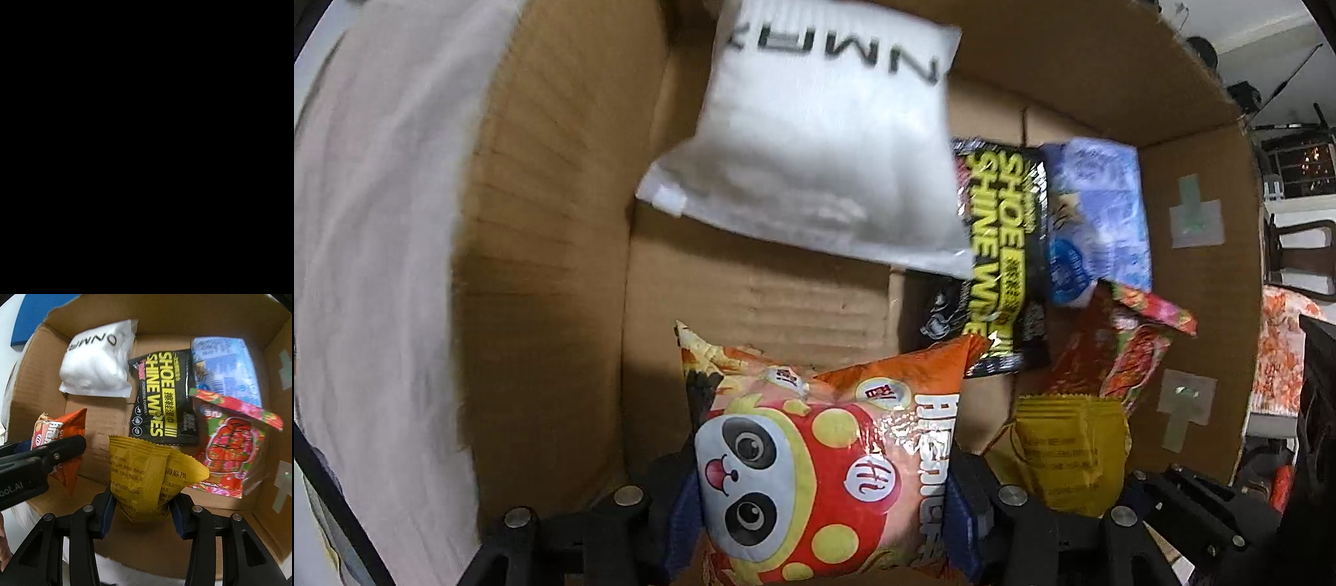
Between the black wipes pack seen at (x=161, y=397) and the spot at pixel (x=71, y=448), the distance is 10.9 centimeters.
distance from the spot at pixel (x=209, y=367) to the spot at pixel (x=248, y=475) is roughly 13.8 centimeters
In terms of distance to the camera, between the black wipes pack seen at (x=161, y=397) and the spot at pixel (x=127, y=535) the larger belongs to the black wipes pack seen at (x=161, y=397).
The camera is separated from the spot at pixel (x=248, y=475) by 13.8 centimeters.
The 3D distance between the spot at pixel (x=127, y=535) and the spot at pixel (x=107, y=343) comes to 19.4 centimeters.
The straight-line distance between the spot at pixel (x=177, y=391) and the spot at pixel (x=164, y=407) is 2.4 centimeters.
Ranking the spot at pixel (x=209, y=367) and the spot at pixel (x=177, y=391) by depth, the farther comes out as the spot at pixel (x=177, y=391).
